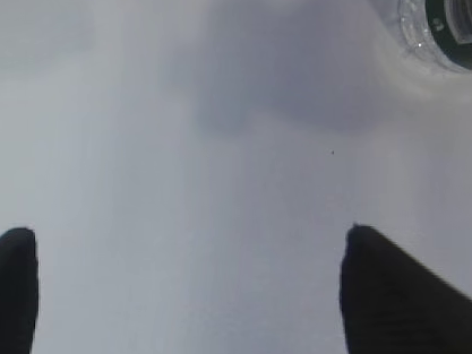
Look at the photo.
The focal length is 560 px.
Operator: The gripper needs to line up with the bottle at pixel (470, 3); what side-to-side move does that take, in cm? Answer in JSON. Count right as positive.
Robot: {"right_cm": 10.5}
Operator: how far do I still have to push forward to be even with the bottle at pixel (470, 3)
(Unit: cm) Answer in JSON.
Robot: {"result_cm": 11.0}
